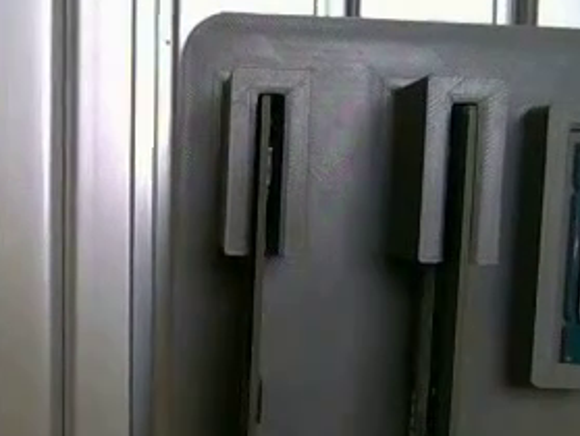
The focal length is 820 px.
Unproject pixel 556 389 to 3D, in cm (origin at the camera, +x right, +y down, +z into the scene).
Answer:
(5.7, 3.8, 18.5)

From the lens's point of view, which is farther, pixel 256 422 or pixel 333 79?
pixel 333 79

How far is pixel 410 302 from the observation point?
0.179 m

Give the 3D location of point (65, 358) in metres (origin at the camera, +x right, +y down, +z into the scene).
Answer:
(-0.050, 0.031, 0.177)

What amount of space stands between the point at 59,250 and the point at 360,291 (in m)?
0.066

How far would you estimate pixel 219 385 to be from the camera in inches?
6.92

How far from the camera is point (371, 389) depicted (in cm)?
17.9

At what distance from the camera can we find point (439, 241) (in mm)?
157

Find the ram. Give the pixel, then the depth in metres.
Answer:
(254, 339), 0.151 metres

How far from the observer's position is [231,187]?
153mm

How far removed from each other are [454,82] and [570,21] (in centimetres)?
5.0

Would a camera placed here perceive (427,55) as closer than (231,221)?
No

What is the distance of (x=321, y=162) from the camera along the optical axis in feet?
0.579

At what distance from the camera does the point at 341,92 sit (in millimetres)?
177

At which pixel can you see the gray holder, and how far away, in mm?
(354,82), 177 mm

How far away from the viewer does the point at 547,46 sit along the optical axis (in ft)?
0.599

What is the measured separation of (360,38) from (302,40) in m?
0.012
